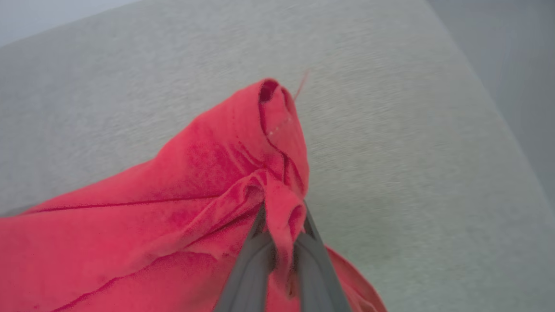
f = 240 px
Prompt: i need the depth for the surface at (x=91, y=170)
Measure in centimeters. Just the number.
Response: 19.4

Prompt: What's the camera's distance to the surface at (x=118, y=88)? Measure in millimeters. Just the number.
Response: 226

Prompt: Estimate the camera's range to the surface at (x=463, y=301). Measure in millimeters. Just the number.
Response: 159

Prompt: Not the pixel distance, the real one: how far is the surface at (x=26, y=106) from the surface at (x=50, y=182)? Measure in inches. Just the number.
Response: 3.7

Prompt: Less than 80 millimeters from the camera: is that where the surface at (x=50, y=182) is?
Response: Nope.

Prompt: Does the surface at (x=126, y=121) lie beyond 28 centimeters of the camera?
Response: Nope.

